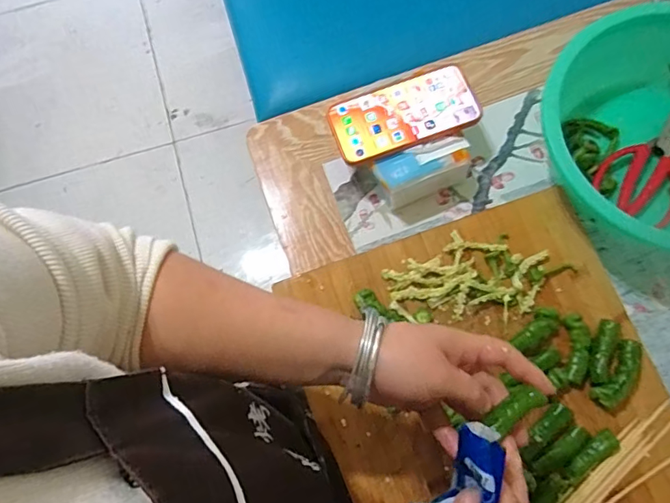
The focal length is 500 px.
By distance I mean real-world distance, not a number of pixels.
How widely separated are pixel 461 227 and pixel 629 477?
0.954ft

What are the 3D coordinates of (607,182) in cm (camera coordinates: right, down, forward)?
(31.8, -8.1, 58.4)

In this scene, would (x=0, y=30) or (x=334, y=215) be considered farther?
(x=0, y=30)

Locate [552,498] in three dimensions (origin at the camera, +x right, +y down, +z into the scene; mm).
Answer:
(203, 230, 468)

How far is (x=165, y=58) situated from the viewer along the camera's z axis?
1.538 meters

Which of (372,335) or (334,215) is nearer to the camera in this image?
(372,335)

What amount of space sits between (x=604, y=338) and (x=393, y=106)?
32.7 cm

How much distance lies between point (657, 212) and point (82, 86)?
1570 millimetres

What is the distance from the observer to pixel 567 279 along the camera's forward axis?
0.533 metres

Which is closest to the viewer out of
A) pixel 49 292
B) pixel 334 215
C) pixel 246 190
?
pixel 49 292

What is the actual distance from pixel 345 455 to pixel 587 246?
0.339m

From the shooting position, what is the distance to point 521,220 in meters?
0.547

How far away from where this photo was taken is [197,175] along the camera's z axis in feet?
4.721

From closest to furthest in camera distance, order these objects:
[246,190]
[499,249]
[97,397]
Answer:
1. [97,397]
2. [499,249]
3. [246,190]

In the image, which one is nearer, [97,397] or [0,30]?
[97,397]

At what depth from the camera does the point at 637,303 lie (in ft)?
1.817

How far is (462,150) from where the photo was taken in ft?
1.791

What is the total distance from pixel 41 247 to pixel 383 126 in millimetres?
388

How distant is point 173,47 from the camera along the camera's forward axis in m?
1.545

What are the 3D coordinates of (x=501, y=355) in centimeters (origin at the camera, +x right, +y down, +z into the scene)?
(11.3, 7.0, 34.0)

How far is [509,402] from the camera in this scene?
0.337 m

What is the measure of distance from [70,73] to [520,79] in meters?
1.448

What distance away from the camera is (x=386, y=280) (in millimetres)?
540
